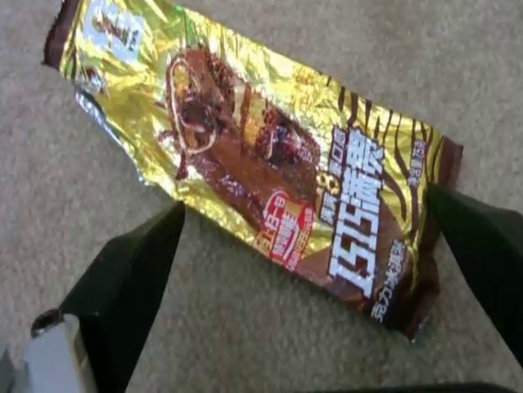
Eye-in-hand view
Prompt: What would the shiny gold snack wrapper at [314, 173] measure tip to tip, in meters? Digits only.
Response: 0.202

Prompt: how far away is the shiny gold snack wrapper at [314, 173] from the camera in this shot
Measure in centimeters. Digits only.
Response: 12.9

